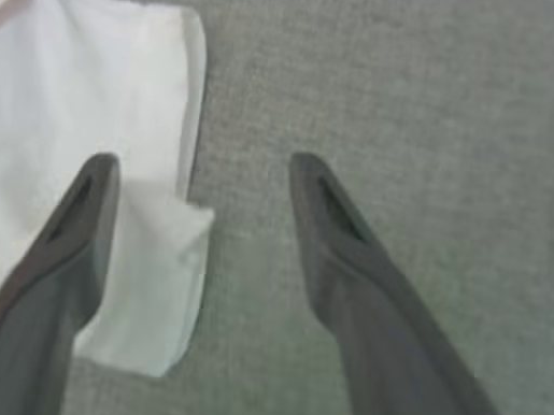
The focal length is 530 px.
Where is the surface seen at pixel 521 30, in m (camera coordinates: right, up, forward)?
(0.068, 0.050, 0.153)

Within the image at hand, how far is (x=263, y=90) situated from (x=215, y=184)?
2.9 centimetres

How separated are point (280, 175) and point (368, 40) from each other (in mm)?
46

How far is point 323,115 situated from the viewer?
5.60 inches

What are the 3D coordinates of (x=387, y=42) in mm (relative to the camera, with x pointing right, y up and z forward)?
(31, 46, 147)

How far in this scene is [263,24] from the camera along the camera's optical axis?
0.144m

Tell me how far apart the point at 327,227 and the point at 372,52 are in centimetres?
7.3

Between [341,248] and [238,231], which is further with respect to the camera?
[238,231]

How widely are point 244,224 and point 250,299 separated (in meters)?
0.019

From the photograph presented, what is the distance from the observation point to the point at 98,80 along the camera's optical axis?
13.9 centimetres

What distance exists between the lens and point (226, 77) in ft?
0.465

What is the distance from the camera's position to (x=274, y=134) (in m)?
0.141

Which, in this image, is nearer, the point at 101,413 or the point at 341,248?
the point at 341,248

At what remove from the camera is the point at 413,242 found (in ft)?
0.471

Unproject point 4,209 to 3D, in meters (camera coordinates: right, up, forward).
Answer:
(-0.073, -0.001, 0.133)

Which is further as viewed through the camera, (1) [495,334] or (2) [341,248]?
(1) [495,334]

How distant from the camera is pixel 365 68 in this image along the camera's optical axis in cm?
14.5

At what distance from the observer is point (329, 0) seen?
0.147 m

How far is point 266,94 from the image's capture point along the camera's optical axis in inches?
5.59

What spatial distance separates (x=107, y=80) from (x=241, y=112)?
0.128 ft
